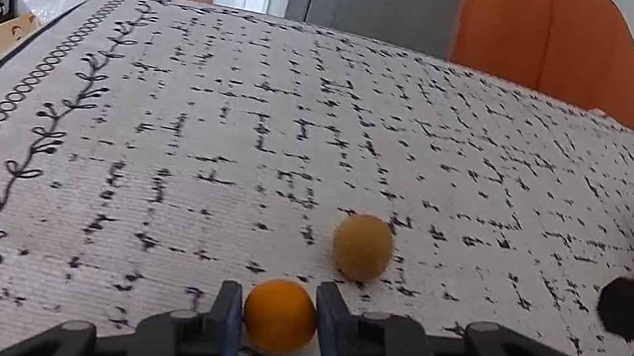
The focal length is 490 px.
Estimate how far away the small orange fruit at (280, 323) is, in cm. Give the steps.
Physical size: about 2.2 cm
Edges: (280, 280), (280, 355)
Size in pixels = 355 - 280 = 75 px
Distance from the camera = focal length * physical size / size in pixels = 490 * 2.2 / 75 = 14.4 cm
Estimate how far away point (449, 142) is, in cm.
32.6
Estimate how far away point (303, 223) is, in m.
0.22
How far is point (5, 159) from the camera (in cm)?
20.1
